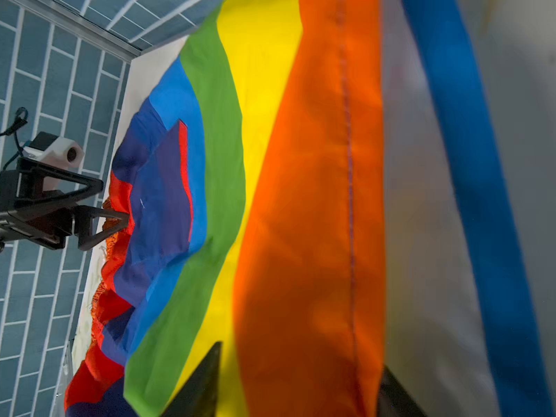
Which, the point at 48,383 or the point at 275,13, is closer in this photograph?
the point at 275,13

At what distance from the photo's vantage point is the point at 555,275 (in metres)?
0.069

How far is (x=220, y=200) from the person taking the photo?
148mm

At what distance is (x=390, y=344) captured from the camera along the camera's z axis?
0.098m

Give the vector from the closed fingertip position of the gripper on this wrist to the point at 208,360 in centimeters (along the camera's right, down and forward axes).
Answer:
(-2.6, -0.4, -1.2)

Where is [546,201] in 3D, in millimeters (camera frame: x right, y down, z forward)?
(86, -2, 72)

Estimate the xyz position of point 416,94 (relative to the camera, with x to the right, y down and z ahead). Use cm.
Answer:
(5.9, -4.5, 9.9)

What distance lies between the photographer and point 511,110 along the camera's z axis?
0.081 metres

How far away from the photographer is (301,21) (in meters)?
0.090

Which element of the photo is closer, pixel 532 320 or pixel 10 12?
pixel 532 320

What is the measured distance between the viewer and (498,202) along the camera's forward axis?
80mm

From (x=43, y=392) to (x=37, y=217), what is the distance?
71.8 centimetres

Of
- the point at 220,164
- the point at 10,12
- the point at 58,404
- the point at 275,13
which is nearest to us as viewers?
the point at 275,13

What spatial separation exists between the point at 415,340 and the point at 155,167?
0.268m

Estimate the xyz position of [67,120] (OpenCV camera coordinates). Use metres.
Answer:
(-0.469, -0.184, 0.546)

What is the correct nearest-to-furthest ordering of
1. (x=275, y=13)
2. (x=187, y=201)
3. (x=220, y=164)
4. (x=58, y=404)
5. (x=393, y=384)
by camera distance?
1. (x=393, y=384)
2. (x=275, y=13)
3. (x=220, y=164)
4. (x=187, y=201)
5. (x=58, y=404)

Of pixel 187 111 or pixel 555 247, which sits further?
pixel 187 111

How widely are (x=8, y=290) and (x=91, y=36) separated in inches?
22.34

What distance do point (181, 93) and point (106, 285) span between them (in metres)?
0.266

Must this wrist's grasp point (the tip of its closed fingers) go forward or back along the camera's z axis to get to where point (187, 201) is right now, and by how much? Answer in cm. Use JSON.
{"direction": "forward", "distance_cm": 10.6}

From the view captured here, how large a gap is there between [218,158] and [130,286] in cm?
20.1

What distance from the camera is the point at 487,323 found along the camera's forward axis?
7.8 centimetres

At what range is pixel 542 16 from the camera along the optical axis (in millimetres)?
79

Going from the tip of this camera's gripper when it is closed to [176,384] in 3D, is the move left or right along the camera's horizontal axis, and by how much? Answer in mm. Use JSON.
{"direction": "left", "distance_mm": 49}

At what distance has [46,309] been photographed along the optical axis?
2.013ft

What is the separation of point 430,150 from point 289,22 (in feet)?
0.243

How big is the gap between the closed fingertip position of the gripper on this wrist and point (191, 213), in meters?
0.130
